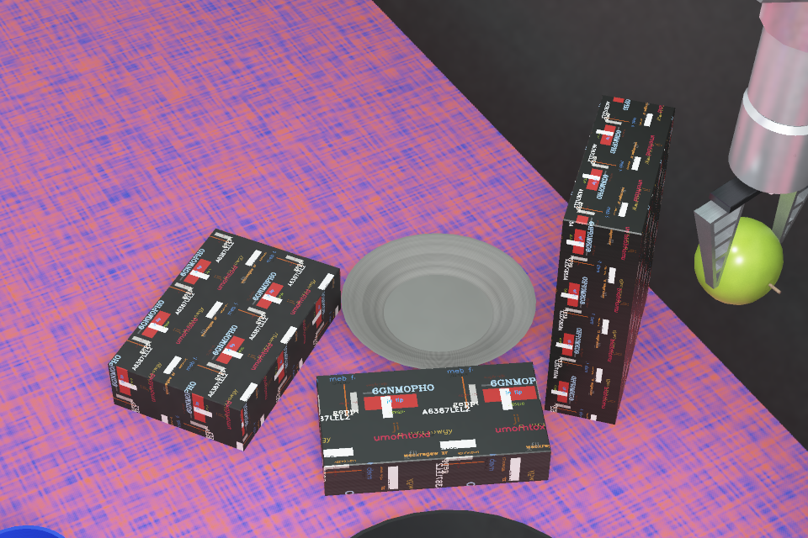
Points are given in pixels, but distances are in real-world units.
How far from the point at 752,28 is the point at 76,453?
66.2 centimetres

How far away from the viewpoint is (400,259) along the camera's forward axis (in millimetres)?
1532

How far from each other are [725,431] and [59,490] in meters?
0.536

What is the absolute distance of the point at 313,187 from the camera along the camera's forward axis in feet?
5.318

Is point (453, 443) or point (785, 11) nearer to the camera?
point (785, 11)

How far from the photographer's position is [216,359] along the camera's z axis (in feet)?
4.568

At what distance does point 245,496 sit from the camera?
1.354 meters

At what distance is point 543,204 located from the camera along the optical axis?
1607mm

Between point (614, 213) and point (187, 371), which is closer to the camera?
point (614, 213)

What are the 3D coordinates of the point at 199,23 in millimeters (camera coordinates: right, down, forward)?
(-213, -257, 1808)

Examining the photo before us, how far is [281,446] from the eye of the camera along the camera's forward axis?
139.1 cm

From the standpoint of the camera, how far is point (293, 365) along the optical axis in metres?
1.434

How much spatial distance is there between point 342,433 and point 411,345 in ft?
0.467

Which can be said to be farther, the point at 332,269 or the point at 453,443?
the point at 332,269

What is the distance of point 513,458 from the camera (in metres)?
1.345

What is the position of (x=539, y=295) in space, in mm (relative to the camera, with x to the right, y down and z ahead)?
(119, 23, 1520)

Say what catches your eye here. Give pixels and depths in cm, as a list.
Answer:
- box (226,338): 140.9 cm

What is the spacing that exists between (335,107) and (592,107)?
0.260 metres
